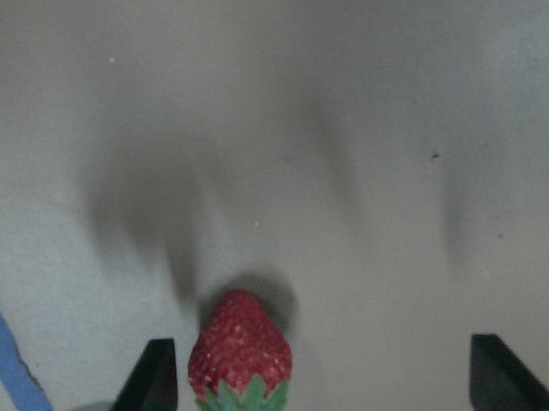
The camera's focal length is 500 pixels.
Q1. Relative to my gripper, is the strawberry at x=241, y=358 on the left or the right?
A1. left

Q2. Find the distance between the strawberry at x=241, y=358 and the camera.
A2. 14.6 centimeters

